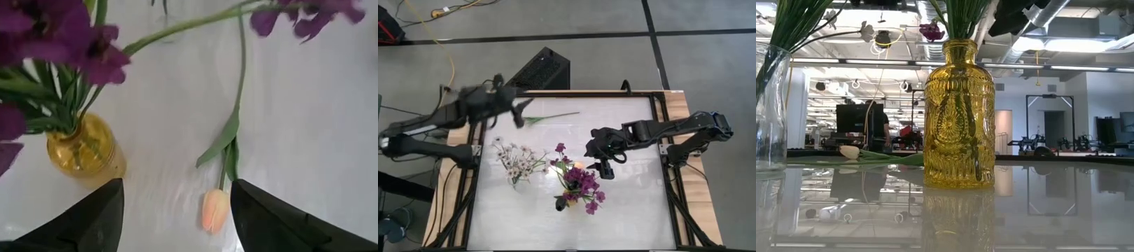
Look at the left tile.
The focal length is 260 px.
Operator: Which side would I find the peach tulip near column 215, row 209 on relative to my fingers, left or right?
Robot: Right for the peach tulip near column 215, row 209.
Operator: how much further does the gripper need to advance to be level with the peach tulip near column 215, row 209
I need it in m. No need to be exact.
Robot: The peach tulip near column 215, row 209 is 0.14 meters ahead.
